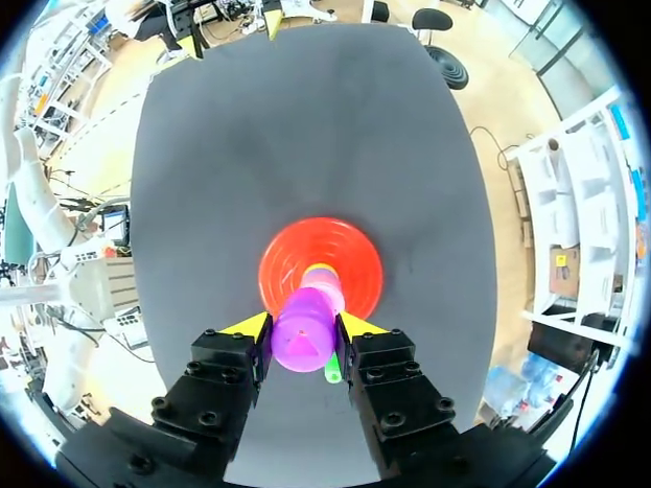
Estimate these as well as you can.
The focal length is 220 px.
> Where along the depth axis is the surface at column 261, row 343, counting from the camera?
Approx. 8.9 centimeters.
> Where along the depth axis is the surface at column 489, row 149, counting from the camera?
Approx. 105.4 centimeters.
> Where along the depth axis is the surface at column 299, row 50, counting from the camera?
Approx. 31.6 centimeters.
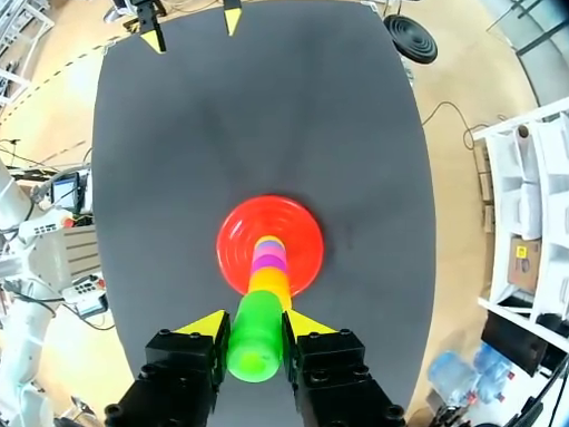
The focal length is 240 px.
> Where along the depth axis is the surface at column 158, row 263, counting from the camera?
Approx. 37.7 centimeters.
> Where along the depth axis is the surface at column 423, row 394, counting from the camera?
Approx. 112.6 centimeters.
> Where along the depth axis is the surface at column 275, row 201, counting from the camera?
Approx. 36.0 centimeters.
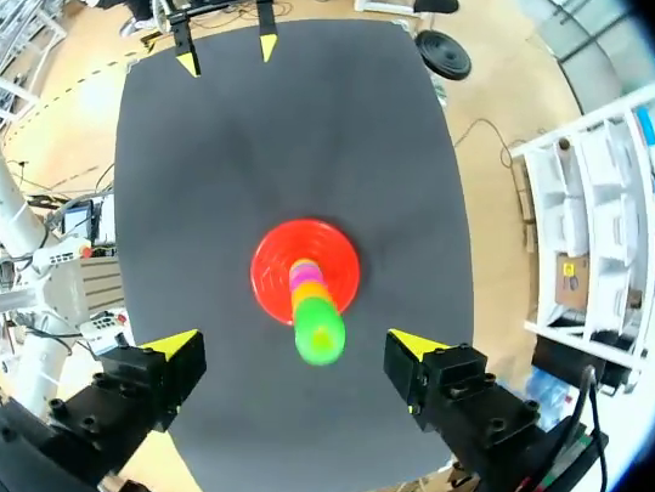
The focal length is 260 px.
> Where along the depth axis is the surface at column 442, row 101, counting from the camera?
Approx. 121.6 centimeters.
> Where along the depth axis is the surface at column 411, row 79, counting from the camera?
Approx. 42.4 centimeters.
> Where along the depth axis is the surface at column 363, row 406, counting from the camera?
Approx. 41.7 centimeters.
